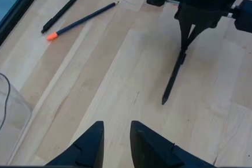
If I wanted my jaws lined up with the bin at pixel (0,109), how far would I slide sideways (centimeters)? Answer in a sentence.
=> The side offset from the fingertips to the bin at pixel (0,109) works out to 20.6cm left.
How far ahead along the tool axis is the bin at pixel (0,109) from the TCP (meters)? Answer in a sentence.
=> For the fingertips to be even with the bin at pixel (0,109), the arm must advance 0.238m.
